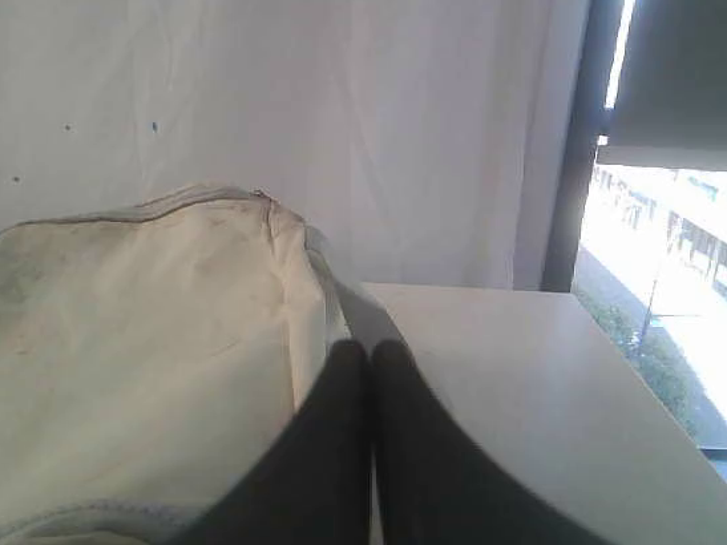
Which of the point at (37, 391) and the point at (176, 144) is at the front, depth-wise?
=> the point at (37, 391)
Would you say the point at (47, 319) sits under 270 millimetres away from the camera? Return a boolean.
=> false
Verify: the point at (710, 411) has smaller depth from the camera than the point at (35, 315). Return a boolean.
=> false
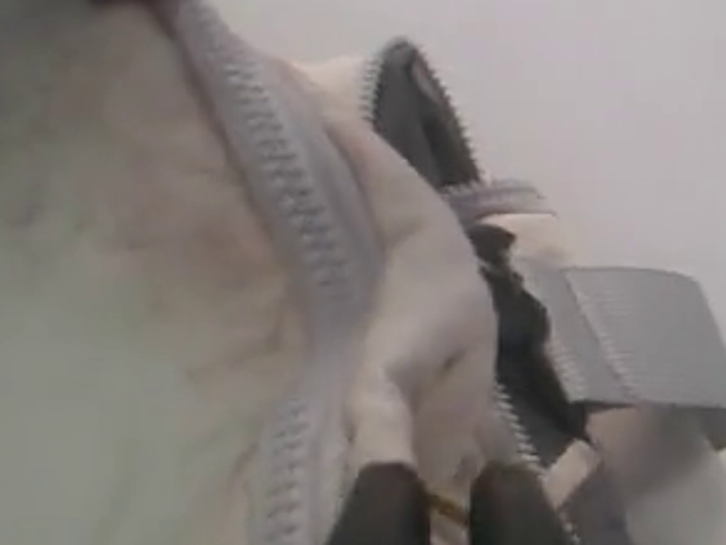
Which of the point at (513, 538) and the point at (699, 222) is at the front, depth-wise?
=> the point at (513, 538)
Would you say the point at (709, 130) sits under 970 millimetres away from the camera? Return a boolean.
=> true
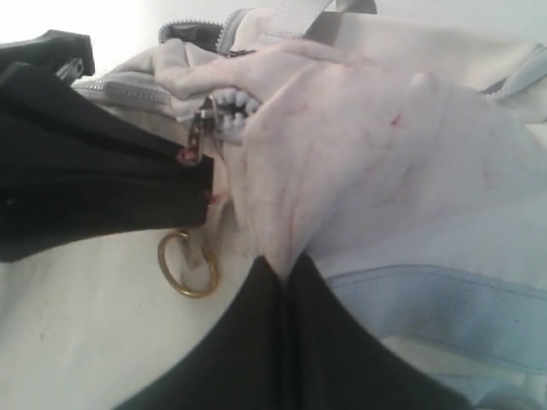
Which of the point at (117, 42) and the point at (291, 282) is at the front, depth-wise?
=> the point at (291, 282)
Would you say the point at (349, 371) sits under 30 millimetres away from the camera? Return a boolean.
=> false
